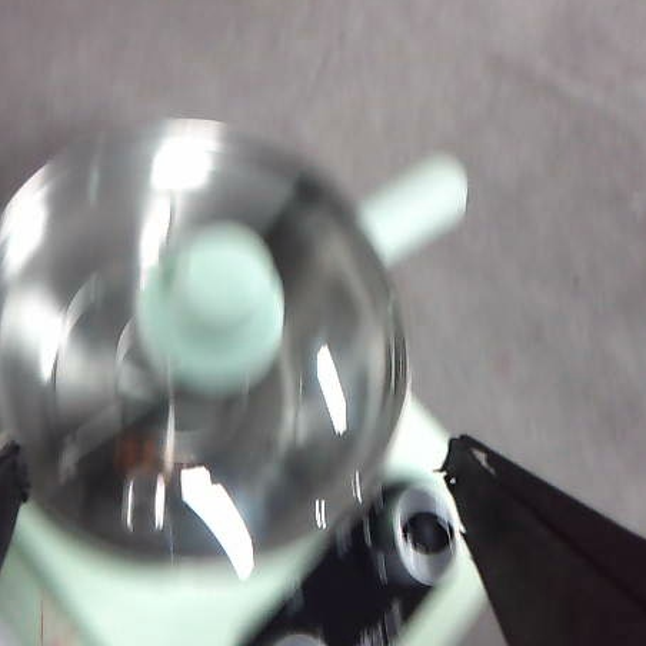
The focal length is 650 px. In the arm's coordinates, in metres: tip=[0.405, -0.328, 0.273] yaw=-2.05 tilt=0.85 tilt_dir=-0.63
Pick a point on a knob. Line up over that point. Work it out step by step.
Knob: pixel (212, 303)
Going straight down, the gripper lands at: (192, 536)
Error right in the picture ≈ 0.000 m
Error up in the picture ≈ 0.060 m
Picture right, in the arm's axes = (cos(yaw), sin(yaw)) = (cos(-2.05), sin(-2.05)) = (-0.461, -0.887)
Picture up, in the arm's axes = (-sin(yaw), cos(yaw)) = (0.887, -0.461)
Move = error right · picture right + error up · picture up = 0.000 · (-0.461, -0.887) + 0.060 · (0.887, -0.461) = (0.053, -0.028) m
New position = tip + move = (0.405, -0.328) + (0.053, -0.028) = (0.458, -0.356) m
Length of the move = √(0.053² + (-0.028)²) = 0.060 m
Lined up before the move (within 0.02 m)? 0.060 ≥ 0.02, so no
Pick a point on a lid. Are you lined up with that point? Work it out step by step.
Lid: pixel (189, 335)
Going straight down, the gripper lands at: (192, 536)
Error right in the picture ≈ -0.005 m
Error up in the picture ≈ 0.056 m
Picture right, in the arm's axes = (cos(yaw), sin(yaw)) = (cos(-2.05), sin(-2.05)) = (-0.461, -0.887)
Picture up, in the arm's axes = (-sin(yaw), cos(yaw)) = (0.887, -0.461)
Move = error right · picture right + error up · picture up = -0.005 · (-0.461, -0.887) + 0.056 · (0.887, -0.461) = (0.052, -0.021) m
New position = tip + move = (0.405, -0.328) + (0.052, -0.021) = (0.457, -0.349) m
Length of the move = √(0.052² + (-0.021)²) = 0.056 m
Lined up (within 0.02 m)? 0.056 ≥ 0.02, so no
